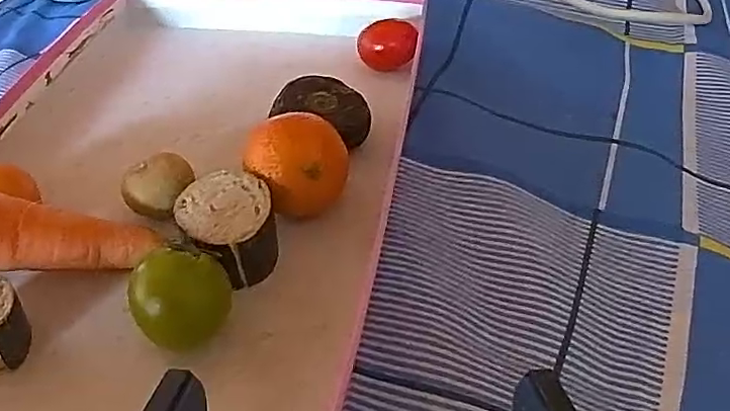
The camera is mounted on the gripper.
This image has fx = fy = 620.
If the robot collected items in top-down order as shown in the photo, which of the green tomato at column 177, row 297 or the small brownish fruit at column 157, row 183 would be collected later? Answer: The green tomato
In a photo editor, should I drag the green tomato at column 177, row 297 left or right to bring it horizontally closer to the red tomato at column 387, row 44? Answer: Right
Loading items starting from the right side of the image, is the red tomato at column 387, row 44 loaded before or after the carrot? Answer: Before
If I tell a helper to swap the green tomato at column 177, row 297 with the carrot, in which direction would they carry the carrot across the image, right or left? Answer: Right
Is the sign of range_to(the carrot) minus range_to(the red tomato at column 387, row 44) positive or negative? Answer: Negative
